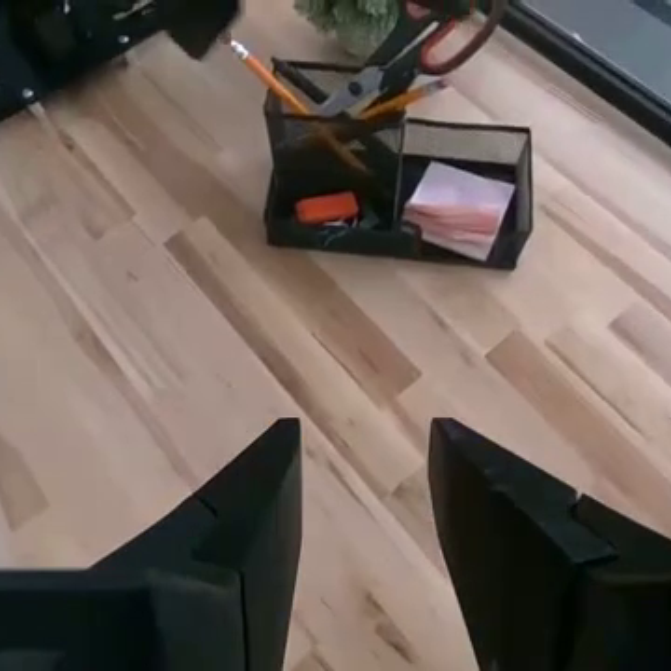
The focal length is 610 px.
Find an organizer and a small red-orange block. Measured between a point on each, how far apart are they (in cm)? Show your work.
Organizer: pixel (397, 178), depth ≈ 48.7 cm
Small red-orange block: pixel (328, 211), depth ≈ 49.6 cm
Gap in the image plane ≈ 6.1 cm
Depth gap = 49.6 − 48.7 = 0.9 cm
Total distance = √(gap in the image plane² + depth gap²) = √(6.1² + 0.9²) = 6.2 cm
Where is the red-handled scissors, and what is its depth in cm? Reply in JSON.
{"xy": [427, 45], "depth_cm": 42.6}
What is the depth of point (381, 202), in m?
0.503
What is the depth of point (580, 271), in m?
0.492
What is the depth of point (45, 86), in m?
0.569
